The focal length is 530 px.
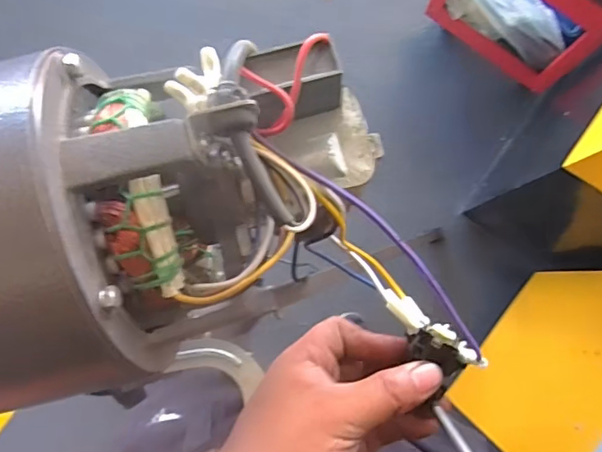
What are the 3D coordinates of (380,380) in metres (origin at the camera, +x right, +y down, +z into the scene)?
(0.041, 0.077, 0.264)

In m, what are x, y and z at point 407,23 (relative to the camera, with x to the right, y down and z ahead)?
(0.286, -0.537, 1.385)

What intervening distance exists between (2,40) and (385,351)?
1827mm

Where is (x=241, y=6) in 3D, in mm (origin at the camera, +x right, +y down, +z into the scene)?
(-173, -661, 1594)

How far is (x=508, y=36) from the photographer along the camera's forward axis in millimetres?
1172

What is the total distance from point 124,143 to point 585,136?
2.418 feet

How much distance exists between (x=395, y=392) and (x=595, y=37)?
93.9cm

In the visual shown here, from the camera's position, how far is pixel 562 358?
817 mm

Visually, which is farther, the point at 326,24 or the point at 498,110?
the point at 326,24

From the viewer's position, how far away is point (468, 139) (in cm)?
132.4

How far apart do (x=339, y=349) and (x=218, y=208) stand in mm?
121

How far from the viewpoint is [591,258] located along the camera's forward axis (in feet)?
3.18

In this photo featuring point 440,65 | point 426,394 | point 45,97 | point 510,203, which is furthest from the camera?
point 440,65

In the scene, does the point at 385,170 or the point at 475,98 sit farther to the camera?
the point at 385,170

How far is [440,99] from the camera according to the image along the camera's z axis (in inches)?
53.85

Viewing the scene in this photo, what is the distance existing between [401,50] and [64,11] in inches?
42.25

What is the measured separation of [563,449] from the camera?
2.218 feet

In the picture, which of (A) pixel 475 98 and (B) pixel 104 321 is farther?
(A) pixel 475 98

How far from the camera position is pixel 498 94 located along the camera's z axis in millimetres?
1270

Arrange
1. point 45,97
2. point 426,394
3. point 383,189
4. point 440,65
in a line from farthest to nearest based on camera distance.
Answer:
point 383,189 → point 440,65 → point 426,394 → point 45,97

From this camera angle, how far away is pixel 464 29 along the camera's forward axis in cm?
121.2

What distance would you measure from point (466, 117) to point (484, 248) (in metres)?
0.33

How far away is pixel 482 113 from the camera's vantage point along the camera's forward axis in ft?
4.26
